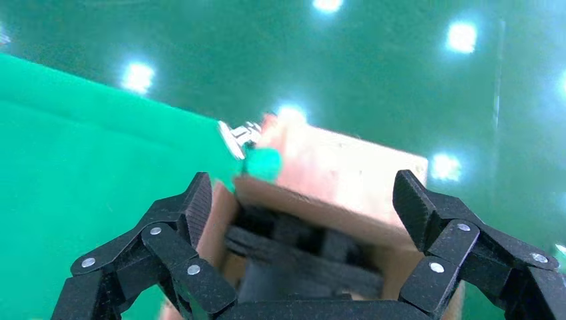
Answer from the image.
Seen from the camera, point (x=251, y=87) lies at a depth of 52.3 centimeters.
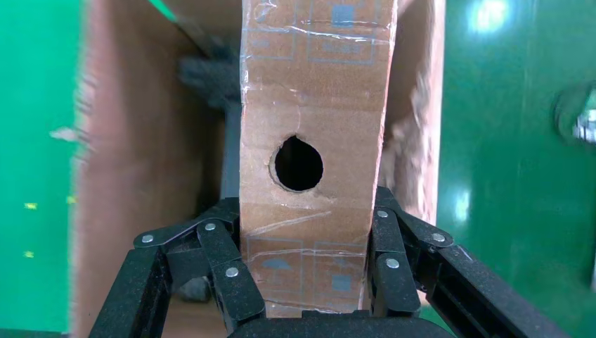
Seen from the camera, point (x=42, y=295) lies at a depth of 48.5 centimeters.
